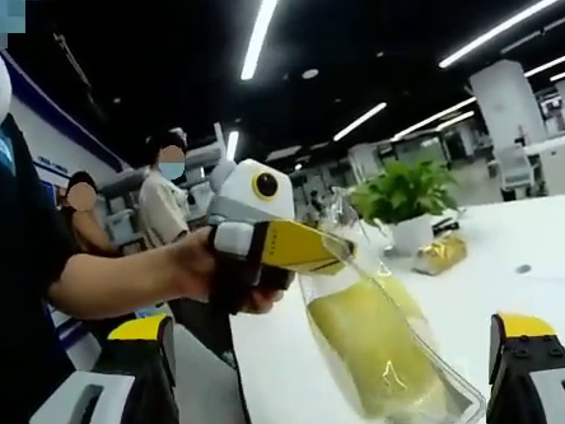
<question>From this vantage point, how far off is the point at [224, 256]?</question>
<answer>About 7.2 inches</answer>
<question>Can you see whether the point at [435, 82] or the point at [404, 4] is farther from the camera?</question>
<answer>The point at [435, 82]</answer>
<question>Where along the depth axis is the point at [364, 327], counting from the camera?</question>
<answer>About 4.3 inches</answer>
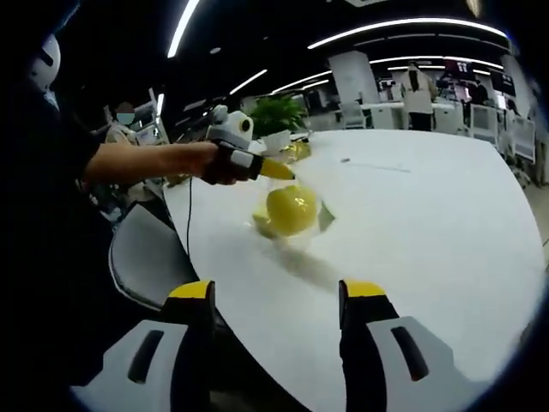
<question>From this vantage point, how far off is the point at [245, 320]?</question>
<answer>About 8.6 inches</answer>
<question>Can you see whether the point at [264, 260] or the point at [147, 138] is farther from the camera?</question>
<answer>The point at [147, 138]</answer>
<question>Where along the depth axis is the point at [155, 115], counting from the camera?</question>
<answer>About 74.1 inches</answer>
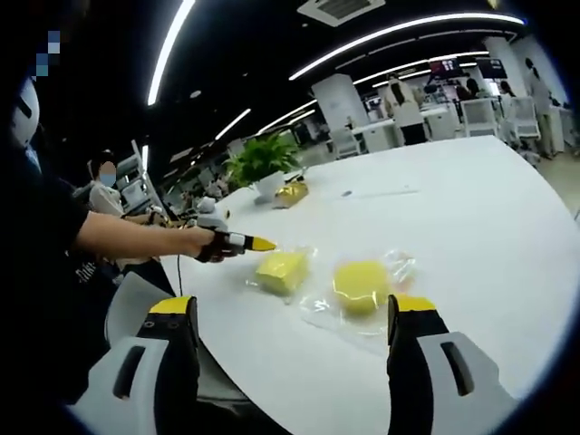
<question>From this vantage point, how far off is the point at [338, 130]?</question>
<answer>About 124.9 inches</answer>
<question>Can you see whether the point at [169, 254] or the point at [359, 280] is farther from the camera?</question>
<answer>The point at [169, 254]</answer>
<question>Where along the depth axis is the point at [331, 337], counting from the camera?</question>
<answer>About 8.3 inches</answer>
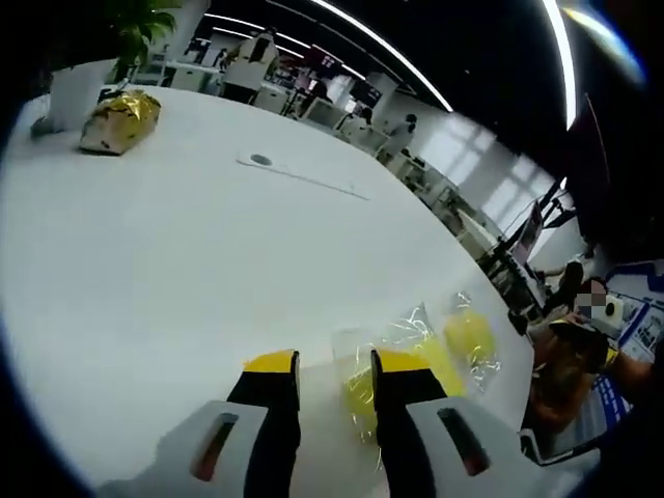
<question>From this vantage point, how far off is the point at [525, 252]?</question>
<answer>About 27.4 inches</answer>
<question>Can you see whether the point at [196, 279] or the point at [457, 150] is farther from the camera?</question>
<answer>The point at [457, 150]</answer>
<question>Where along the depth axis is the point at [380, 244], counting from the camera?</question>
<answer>About 13.6 inches</answer>
